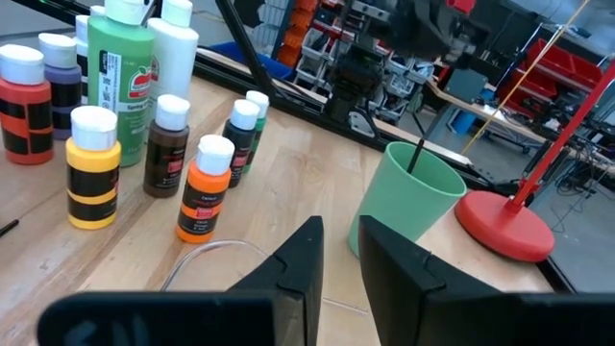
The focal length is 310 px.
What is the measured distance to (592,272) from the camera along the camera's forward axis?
236.2 cm

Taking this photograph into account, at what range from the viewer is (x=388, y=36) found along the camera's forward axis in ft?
1.212

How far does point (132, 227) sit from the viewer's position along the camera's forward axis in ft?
0.883

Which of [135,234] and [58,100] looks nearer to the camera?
[135,234]

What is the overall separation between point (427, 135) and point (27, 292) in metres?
2.500

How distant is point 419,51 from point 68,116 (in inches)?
14.95

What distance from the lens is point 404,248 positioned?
0.255 feet

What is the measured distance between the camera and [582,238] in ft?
9.211

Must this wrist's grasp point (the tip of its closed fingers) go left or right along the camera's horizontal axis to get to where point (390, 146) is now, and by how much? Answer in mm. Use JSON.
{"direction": "right", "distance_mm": 70}

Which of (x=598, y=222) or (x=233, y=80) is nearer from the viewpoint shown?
(x=233, y=80)

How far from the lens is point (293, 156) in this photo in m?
0.471

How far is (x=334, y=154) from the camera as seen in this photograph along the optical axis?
0.528 metres

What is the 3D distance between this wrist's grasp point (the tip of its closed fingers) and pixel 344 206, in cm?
31.3

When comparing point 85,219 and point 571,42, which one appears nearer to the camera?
point 85,219

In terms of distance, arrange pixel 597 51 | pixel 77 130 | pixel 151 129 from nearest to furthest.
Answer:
pixel 77 130 → pixel 151 129 → pixel 597 51

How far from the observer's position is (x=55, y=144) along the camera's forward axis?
12.24 inches

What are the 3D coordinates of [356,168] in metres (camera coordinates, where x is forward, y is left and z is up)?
(0.515, -0.078, 0.010)

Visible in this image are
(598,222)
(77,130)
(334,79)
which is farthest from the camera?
(598,222)

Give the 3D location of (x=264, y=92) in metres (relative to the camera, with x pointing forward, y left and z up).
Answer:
(0.573, 0.081, 0.151)

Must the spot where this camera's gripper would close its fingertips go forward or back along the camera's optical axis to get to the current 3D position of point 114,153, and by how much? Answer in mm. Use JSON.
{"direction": "forward", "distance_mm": 117}

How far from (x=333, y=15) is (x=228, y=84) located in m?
1.832

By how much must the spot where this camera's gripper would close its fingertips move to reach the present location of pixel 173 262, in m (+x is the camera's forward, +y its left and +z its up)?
(0.148, 0.122, -0.054)

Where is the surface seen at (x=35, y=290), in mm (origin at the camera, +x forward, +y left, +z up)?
(204, 180, -76)

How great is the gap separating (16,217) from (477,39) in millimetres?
496

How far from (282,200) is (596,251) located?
11.395ft

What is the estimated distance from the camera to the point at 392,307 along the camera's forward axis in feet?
0.242

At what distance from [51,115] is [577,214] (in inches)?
168.10
